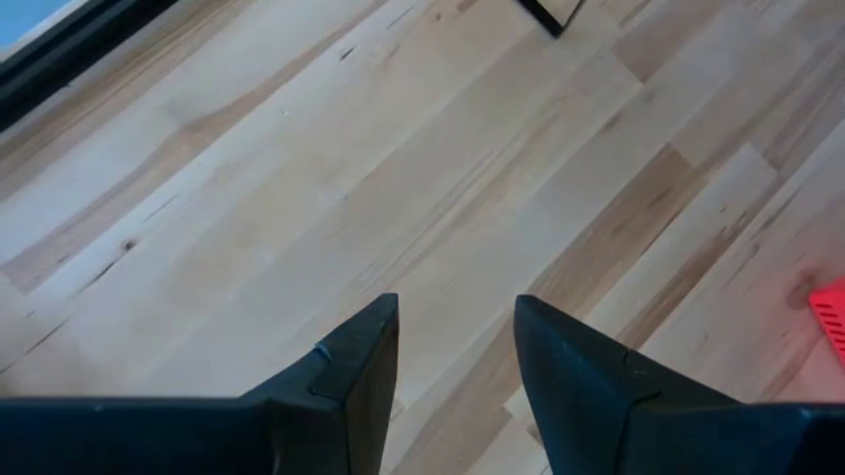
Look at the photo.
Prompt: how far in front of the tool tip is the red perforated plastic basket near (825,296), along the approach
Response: Something like 18 centimetres.

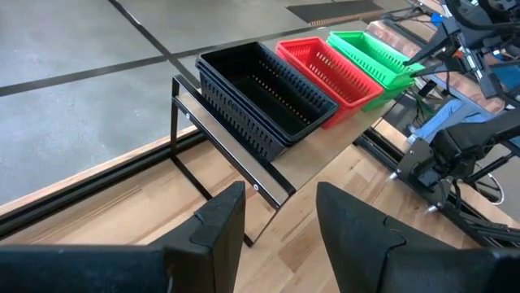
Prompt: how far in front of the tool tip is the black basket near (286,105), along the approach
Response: Something like 28 centimetres.

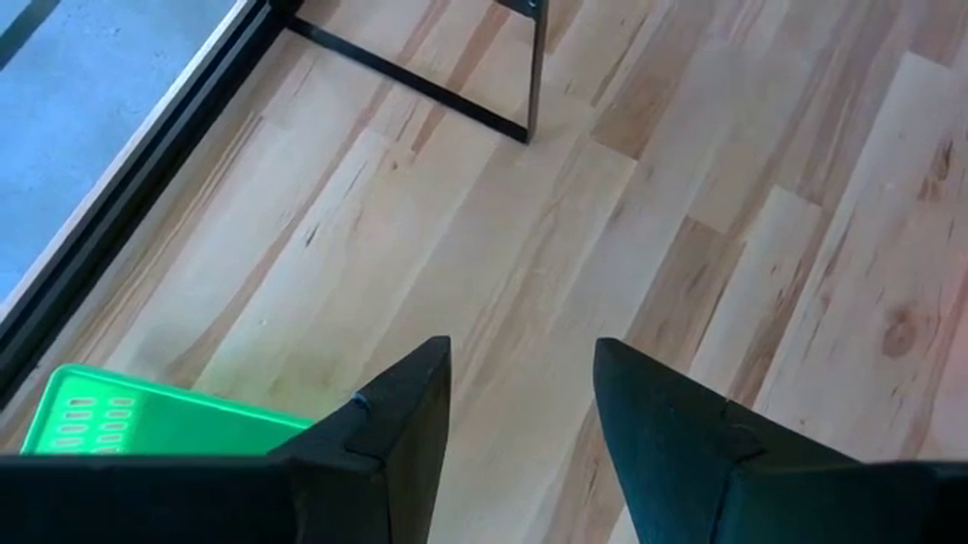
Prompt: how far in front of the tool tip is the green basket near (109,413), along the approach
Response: Something like 14 centimetres.

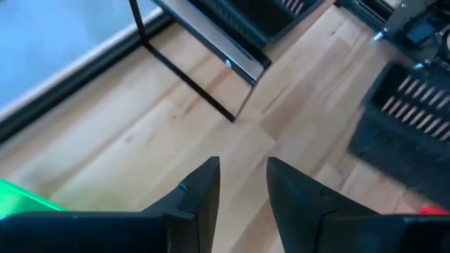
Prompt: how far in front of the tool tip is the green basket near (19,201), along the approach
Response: Something like 13 centimetres.

